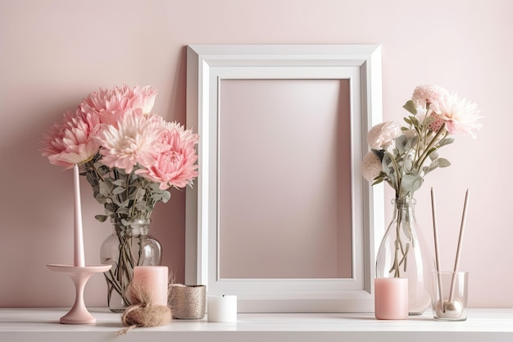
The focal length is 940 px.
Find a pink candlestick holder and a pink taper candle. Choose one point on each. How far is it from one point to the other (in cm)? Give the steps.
Pink candlestick holder: pixel (79, 286), depth ~ 165.0 cm
Pink taper candle: pixel (78, 222), depth ~ 166.3 cm
Offset across the image ~ 11.2 cm
Depth offset = 166.3 - 165.0 = 1.3 cm
Straight-line distance = sqrt(offset across the image**2 + depth offset**2) = sqrt(11.2**2 + 1.3**2) = 11.3 cm
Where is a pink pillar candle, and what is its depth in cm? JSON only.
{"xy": [391, 298], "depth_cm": 168.2}
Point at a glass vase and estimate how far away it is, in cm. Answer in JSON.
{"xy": [406, 255], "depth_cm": 177.0}
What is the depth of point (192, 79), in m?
1.918
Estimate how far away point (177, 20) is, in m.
1.943
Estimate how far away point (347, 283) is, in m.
1.858
